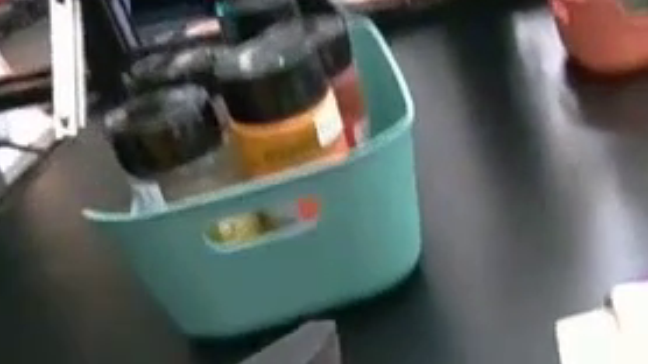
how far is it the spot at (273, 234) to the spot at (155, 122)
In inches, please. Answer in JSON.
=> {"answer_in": 2.6}
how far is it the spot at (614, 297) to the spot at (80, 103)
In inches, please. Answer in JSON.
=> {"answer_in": 22.1}
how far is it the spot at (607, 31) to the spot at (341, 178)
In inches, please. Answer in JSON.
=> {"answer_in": 10.2}
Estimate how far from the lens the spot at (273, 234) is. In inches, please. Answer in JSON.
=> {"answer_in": 13.0}
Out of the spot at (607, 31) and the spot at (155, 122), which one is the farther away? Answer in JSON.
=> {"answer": "spot at (607, 31)"}
